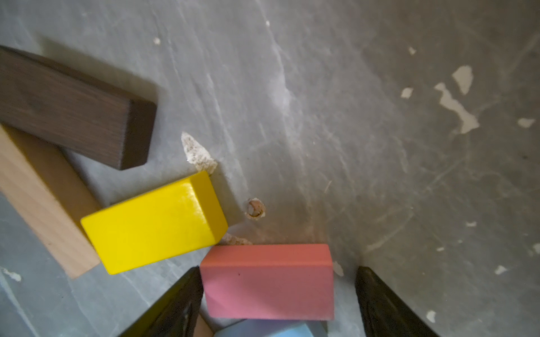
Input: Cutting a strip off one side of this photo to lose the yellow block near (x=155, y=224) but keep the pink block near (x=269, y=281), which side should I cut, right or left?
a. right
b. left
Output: b. left
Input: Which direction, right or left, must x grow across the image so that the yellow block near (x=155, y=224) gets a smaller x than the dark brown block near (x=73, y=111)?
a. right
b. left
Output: b. left
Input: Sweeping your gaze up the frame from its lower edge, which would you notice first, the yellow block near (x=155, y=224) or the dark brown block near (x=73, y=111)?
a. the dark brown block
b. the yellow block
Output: b. the yellow block
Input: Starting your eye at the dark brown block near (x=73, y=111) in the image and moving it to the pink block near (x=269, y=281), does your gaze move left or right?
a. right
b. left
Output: a. right
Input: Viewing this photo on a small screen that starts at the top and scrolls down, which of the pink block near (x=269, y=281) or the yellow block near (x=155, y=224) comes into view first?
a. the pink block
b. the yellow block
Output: b. the yellow block
